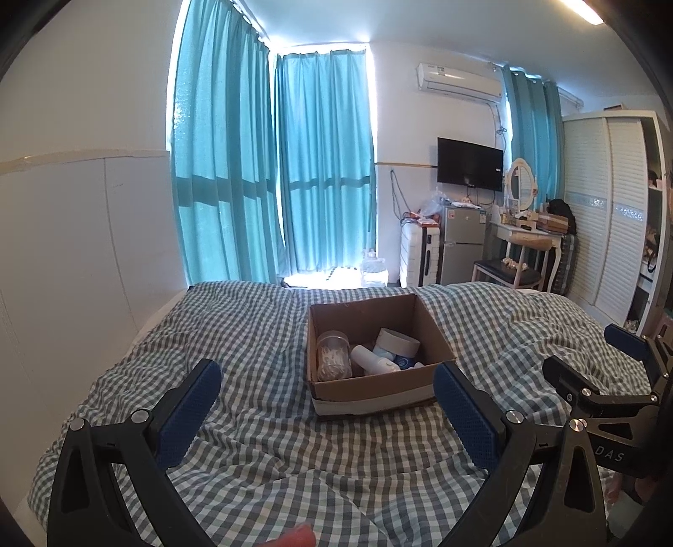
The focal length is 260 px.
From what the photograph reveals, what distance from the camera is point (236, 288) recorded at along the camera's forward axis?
771 mm

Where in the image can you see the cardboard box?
(379, 370)

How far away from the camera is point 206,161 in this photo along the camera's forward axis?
1.099 meters

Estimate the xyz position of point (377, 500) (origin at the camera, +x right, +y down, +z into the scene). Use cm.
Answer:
(6.2, 25.2, 22.6)

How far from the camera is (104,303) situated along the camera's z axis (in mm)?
514

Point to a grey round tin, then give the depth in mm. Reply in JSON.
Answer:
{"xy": [398, 342], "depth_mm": 439}

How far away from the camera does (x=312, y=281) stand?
2.411 metres

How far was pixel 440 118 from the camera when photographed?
1861 millimetres

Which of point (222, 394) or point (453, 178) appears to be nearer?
point (222, 394)

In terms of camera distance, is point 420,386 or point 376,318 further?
point 376,318

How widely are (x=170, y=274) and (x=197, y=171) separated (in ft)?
1.909

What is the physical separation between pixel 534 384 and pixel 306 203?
2.405 metres

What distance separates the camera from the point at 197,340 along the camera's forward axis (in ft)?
1.728

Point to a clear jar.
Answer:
[333,356]

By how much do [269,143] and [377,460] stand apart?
7.724 feet

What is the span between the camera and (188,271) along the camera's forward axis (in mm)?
1001

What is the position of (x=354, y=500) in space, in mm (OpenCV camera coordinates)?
(35, 254, 234)

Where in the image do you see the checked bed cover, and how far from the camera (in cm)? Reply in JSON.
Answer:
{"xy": [253, 421], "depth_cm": 35.2}

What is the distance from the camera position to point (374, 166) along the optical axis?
2.168 metres

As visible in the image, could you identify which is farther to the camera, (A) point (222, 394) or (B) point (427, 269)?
(B) point (427, 269)

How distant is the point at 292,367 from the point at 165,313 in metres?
0.531
